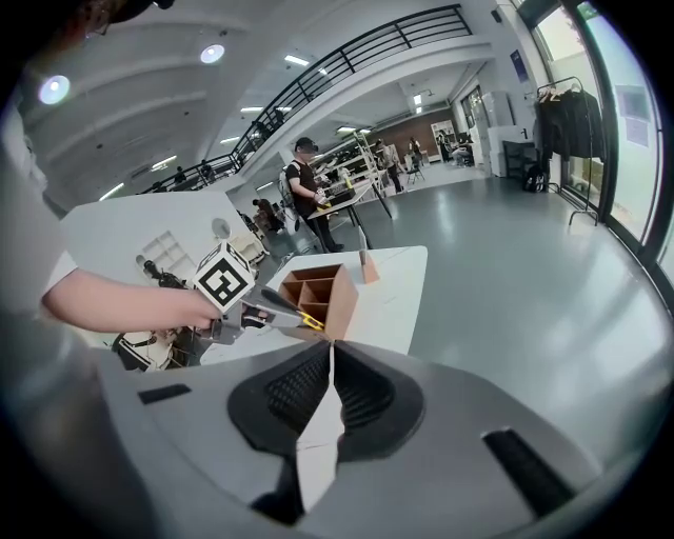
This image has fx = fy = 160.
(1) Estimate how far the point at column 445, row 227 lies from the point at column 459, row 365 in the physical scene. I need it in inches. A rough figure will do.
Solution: 71 in
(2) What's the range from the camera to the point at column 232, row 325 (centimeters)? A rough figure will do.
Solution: 20 cm
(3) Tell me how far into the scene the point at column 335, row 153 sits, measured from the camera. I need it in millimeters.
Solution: 3532 mm
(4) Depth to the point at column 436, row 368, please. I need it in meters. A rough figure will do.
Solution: 0.06 m
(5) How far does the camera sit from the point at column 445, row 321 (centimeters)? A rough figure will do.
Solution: 106 cm
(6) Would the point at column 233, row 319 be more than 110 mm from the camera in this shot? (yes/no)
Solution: Yes
